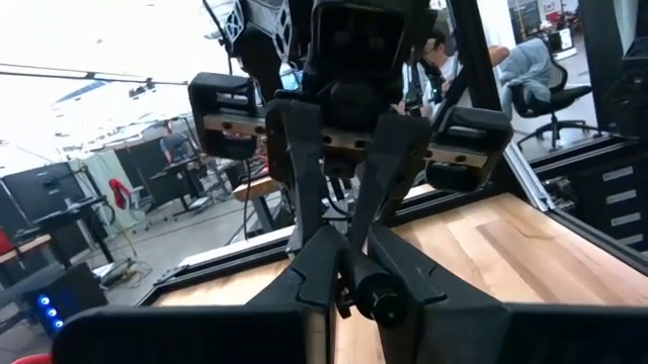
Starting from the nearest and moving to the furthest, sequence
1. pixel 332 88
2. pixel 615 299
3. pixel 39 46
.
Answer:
pixel 332 88, pixel 615 299, pixel 39 46

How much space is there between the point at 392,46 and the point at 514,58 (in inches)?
140.40

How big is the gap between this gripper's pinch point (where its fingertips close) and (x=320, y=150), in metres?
0.06

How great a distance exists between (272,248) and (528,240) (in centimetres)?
45.8

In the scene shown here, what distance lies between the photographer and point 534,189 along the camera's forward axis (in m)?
0.50

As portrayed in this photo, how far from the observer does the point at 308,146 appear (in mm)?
158

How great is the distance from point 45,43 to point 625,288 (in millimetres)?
4900

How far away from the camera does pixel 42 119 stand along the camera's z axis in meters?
3.84

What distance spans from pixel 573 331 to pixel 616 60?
3.15 meters

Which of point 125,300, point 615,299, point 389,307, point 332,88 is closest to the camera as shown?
point 389,307

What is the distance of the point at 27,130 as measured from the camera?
372.7 cm

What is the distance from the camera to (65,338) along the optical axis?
35 millimetres

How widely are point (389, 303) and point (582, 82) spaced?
3.79 metres

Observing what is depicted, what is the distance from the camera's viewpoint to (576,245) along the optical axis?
1.265 feet

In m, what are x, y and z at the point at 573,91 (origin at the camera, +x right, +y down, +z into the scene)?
(2.146, -0.809, 2.810)

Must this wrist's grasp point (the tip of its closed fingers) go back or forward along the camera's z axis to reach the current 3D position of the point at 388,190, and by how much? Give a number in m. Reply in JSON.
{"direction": "forward", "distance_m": 0.040}

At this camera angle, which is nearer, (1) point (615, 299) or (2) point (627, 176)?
(1) point (615, 299)

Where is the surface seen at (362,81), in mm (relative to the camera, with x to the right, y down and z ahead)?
(20, -55, 175)

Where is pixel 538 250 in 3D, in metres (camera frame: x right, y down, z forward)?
(0.263, 0.081, 0.403)

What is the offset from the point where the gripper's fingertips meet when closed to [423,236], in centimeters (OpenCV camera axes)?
(15.1, 6.6, 43.1)

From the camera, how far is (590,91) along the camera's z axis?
2.76 meters

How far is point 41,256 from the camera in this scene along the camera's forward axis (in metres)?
3.14

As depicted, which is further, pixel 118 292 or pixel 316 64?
pixel 118 292

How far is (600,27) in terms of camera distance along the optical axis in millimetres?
2298

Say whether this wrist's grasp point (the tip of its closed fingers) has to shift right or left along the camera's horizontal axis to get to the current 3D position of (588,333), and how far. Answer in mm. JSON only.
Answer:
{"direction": "right", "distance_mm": 19}

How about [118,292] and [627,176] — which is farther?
[118,292]

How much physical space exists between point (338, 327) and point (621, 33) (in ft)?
9.45
